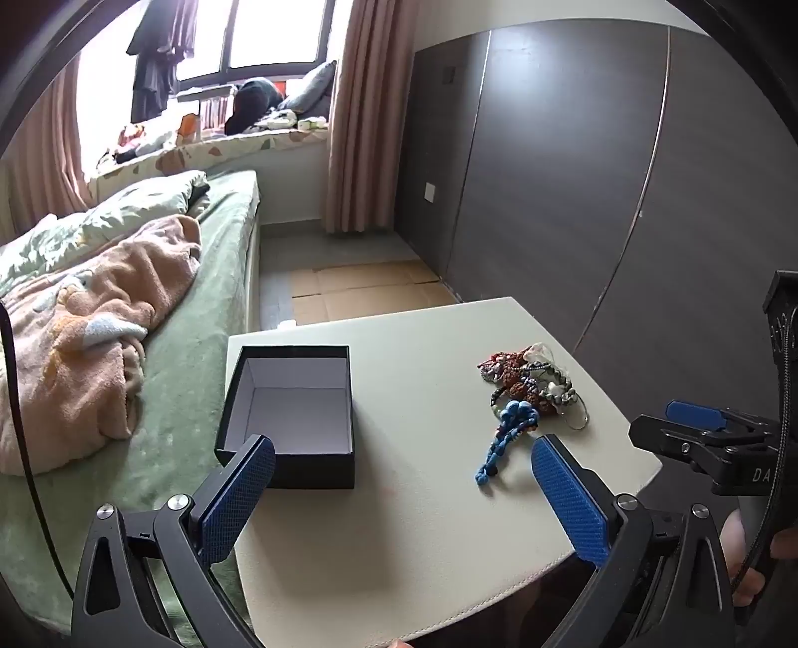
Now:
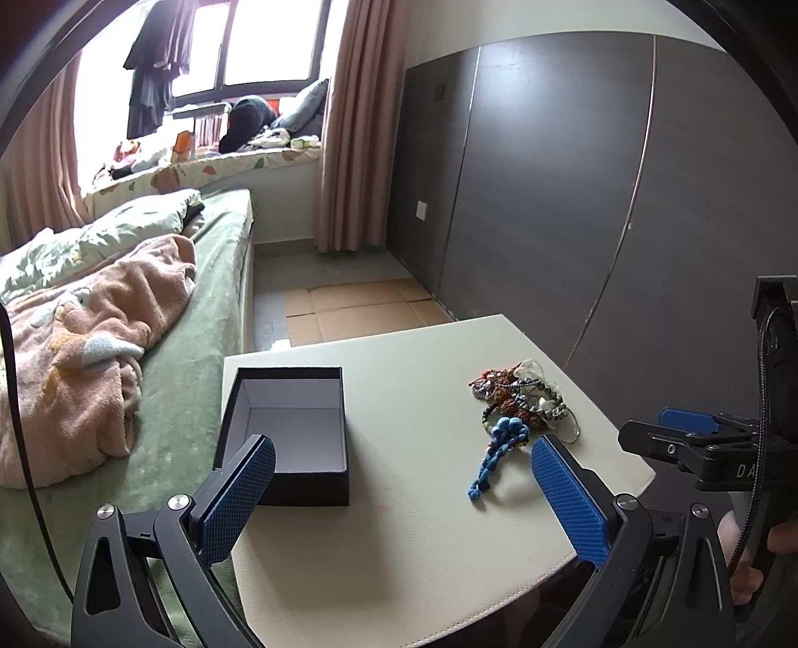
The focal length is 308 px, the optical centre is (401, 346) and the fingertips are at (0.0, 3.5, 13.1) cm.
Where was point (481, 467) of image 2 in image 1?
[489, 451]
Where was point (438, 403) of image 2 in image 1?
[446, 385]
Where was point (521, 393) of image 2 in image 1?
[530, 377]
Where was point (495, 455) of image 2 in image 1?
[503, 439]
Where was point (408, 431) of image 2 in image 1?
[415, 413]
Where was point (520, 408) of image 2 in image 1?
[530, 392]
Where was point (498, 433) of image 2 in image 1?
[507, 417]
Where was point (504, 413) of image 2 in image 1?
[513, 396]
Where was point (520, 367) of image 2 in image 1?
[530, 350]
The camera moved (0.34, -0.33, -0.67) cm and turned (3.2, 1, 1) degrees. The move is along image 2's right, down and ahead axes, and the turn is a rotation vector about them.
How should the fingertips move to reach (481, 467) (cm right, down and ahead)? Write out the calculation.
Same point in image 1: (489, 451)
Lens distortion: small
With the camera's turn undone = (489, 451) rotated by (-3.2, -1, -1) degrees = (487, 468)
Shift in x = 487 - 481 = 6 px, too small to triangulate
Depth by eye ~ 26.9 cm
Right of the camera ~ 7.6 cm
Down from the camera ~ 11.5 cm
From the fingertips = (right, down, depth) - fingertips = (7.6, 11.5, 26.9) - (0.0, 3.5, 13.1) = (7.6, 8.0, 13.8) cm
Between the fingers? no
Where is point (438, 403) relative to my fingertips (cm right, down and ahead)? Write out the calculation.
Same point in image 1: (446, 385)
Lens distortion: small
With the camera's turn undone = (446, 385) rotated by (-3.2, -1, -1) degrees = (442, 402)
Shift in x = 442 - 438 = 4 px, too small to triangulate
Depth by eye ~ 33.9 cm
Right of the camera ~ 4.2 cm
Down from the camera ~ 6.4 cm
From the fingertips = (right, down, depth) - fingertips = (4.2, 6.4, 33.9) - (0.0, 3.5, 13.1) = (4.2, 2.9, 20.8) cm
Between the fingers? no
